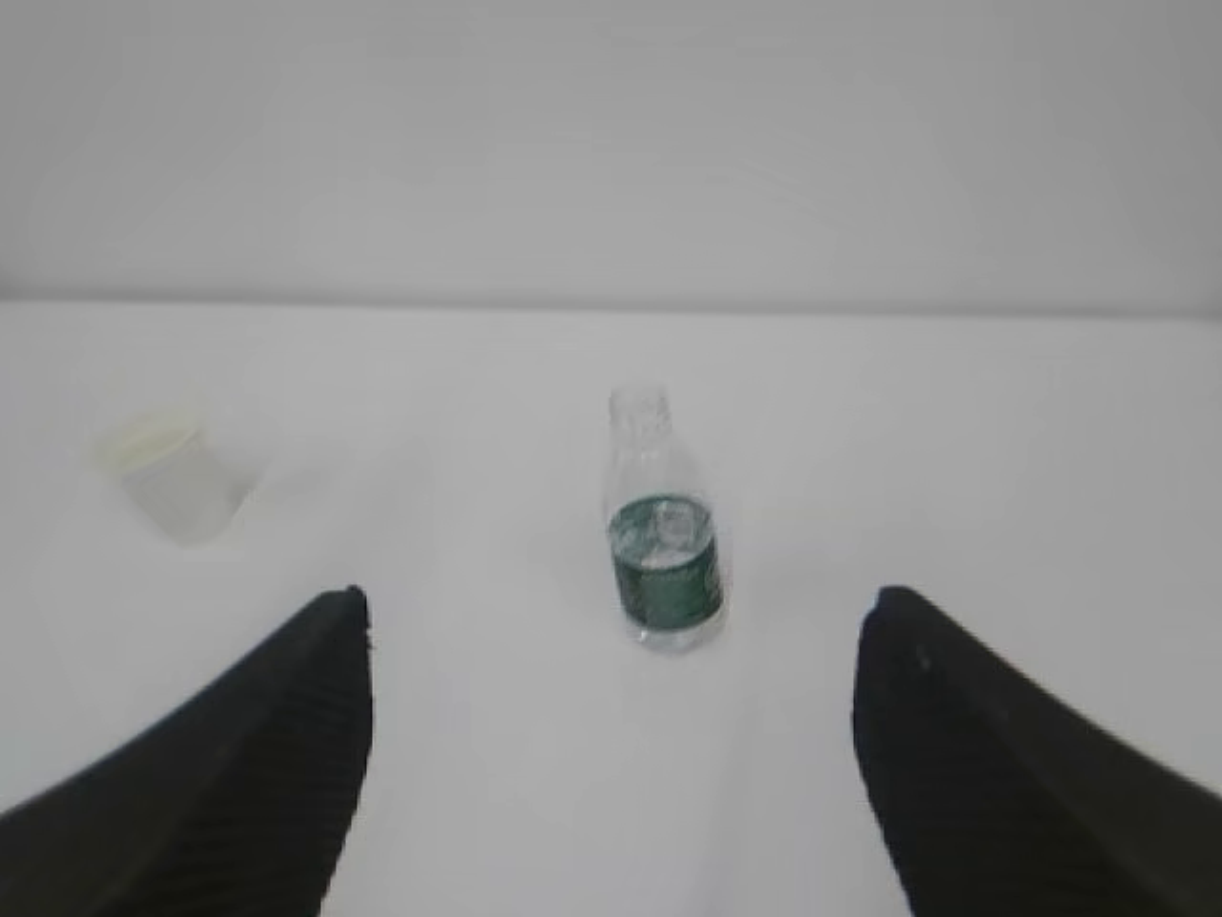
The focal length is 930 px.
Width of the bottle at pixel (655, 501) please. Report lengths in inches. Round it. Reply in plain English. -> Width-wise, the bottle at pixel (655, 501) comes in at 2in.
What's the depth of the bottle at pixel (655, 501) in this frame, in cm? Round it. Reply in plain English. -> The distance between the lens and the bottle at pixel (655, 501) is 48cm.
